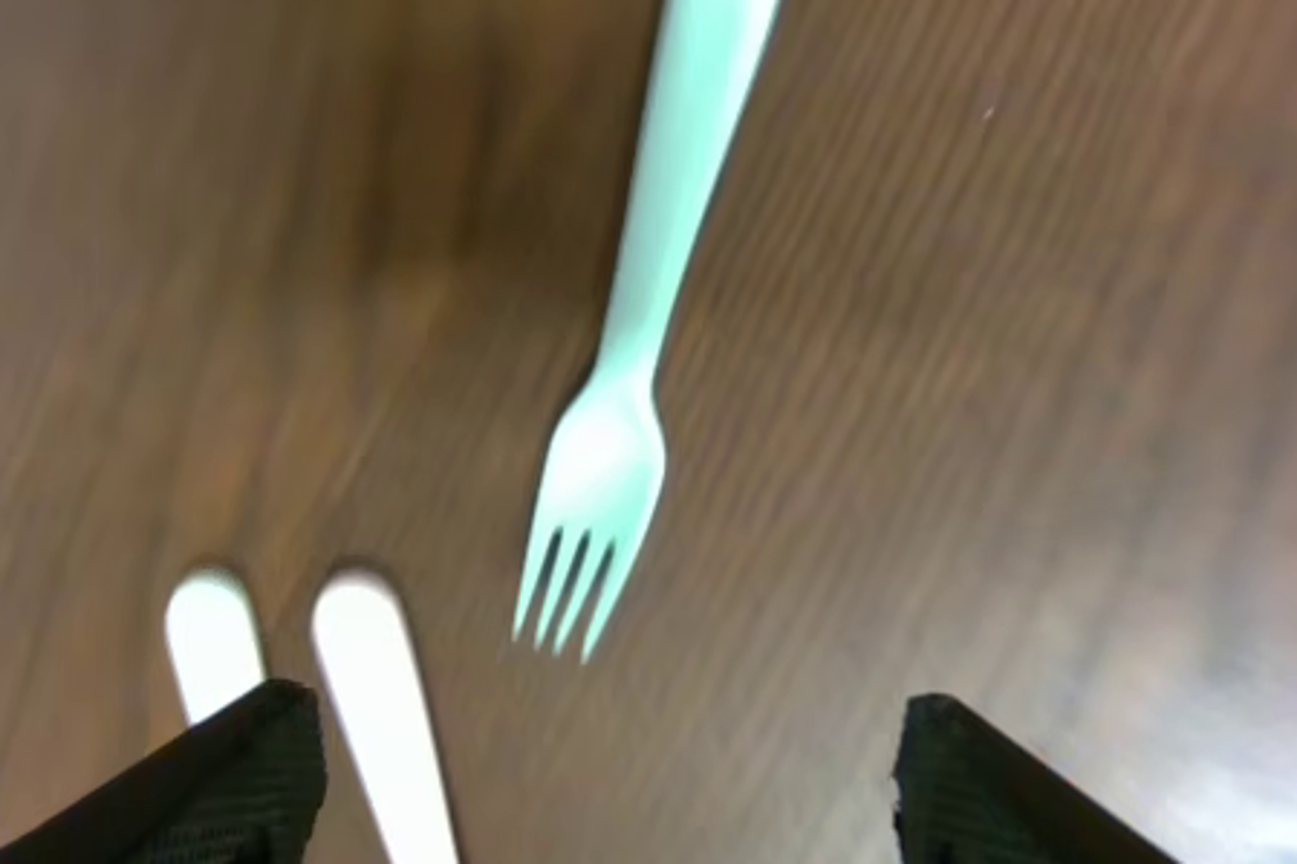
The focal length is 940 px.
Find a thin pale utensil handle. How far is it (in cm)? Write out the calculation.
Pixel: (723, 13)
Edge pixels: (643, 126), (726, 150)
Apparent size = sqrt((726 - 643)^2 + (150 - 126)^2) = 86 px
Real size ≈ 1.8 cm
Depth = focal length * real size / apparent size = 940 * 1.8 / 86 = 19.7 cm
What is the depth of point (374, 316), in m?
0.214
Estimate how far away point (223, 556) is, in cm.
22.6
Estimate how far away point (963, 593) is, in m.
0.189
